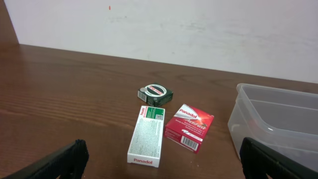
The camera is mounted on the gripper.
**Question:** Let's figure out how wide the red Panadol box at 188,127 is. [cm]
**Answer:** 6.9

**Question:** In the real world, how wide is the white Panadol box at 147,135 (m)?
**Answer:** 0.050

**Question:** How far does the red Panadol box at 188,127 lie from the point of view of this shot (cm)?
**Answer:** 29.9

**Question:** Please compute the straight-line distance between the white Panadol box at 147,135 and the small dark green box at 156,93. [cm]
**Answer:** 13.1

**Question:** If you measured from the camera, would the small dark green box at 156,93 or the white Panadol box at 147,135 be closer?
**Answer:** white Panadol box

